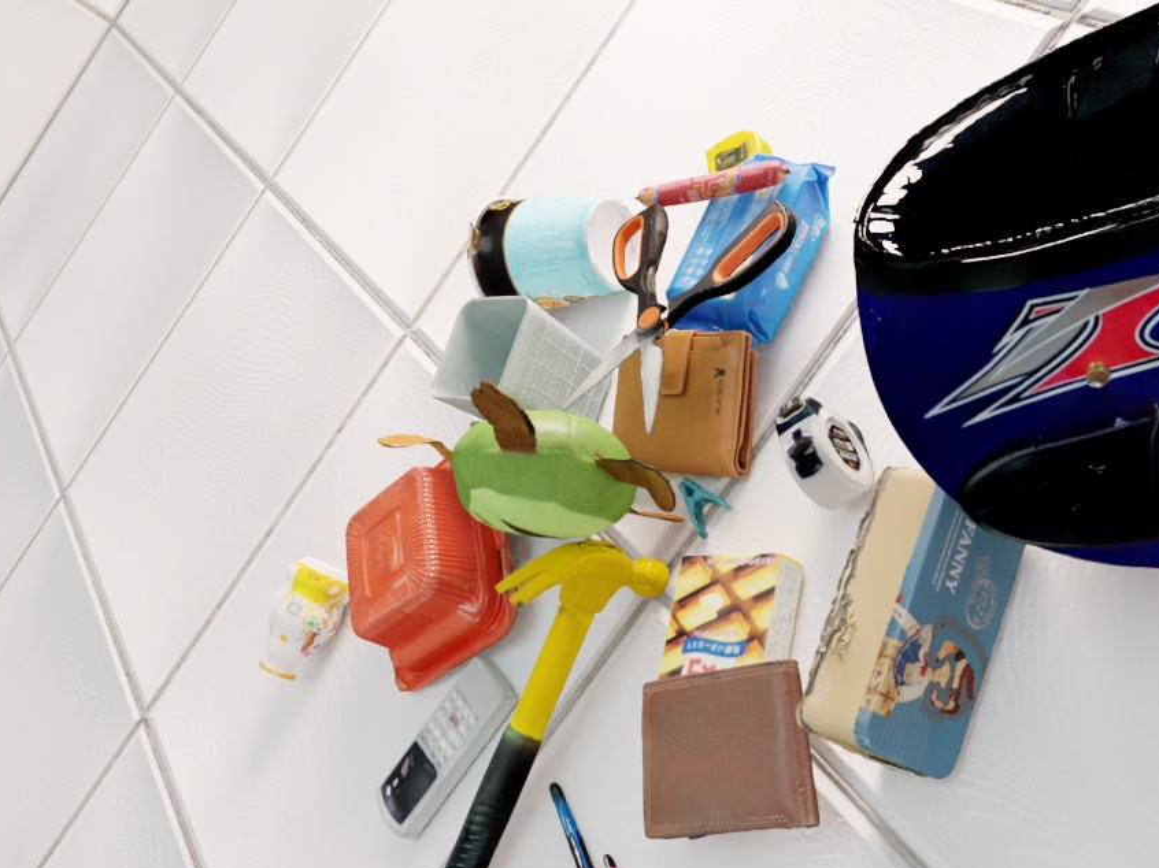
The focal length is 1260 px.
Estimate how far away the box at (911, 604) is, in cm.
72.5
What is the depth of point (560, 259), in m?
1.019
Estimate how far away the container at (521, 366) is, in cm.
102.5
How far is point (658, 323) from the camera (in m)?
0.907
